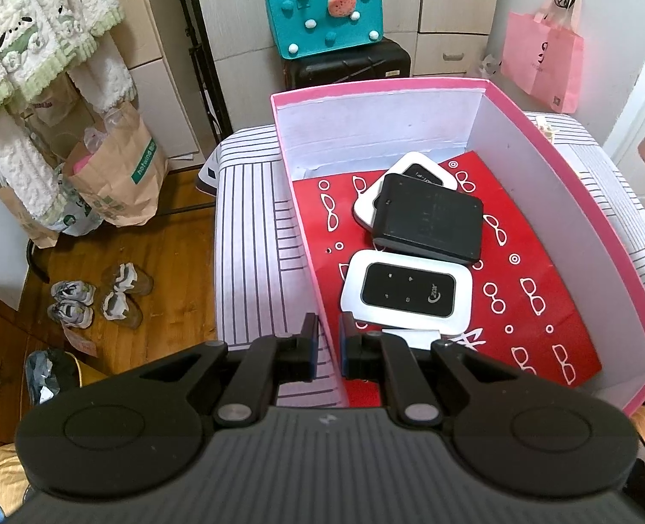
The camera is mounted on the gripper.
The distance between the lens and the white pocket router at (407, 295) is 22.7 centimeters.
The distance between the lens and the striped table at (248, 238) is 27.5 centimeters.
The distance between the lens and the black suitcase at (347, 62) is 72.7 centimeters.
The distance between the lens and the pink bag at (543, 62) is 66.3 centimeters.
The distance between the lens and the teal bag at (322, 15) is 62.5 centimeters.
